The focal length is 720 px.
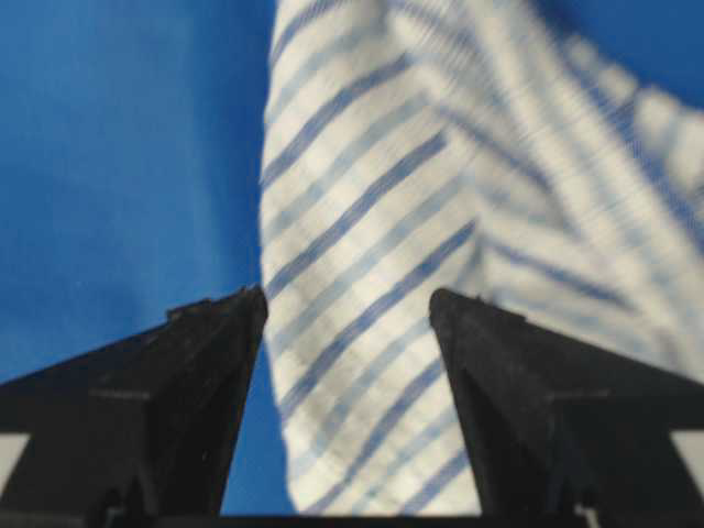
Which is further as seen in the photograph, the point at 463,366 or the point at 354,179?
the point at 354,179

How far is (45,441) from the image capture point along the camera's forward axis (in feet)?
0.258

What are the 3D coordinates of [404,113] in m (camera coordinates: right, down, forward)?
(0.018, -0.051, 0.227)

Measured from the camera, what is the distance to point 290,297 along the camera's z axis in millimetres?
233

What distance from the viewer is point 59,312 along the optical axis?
24.1 cm

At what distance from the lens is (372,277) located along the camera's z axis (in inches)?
9.04

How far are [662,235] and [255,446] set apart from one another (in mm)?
145

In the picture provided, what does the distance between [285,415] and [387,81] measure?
11.2cm

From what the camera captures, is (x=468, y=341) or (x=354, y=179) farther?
(x=354, y=179)

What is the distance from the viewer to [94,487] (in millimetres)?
77

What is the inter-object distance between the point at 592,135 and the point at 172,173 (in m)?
0.135

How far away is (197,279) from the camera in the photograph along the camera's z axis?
0.237 meters

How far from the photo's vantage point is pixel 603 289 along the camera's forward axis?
22.0 centimetres

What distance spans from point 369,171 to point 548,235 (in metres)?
0.060

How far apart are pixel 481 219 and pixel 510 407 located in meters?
0.129

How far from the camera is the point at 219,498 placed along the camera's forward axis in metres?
0.124

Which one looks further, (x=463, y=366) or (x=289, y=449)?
(x=289, y=449)

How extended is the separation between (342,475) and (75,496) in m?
0.162

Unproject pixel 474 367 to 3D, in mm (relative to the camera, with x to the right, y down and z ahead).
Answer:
(22, 16, 123)

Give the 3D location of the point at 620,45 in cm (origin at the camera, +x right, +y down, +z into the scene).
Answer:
(8.2, -6.9, 21.5)

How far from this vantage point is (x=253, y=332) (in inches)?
5.69
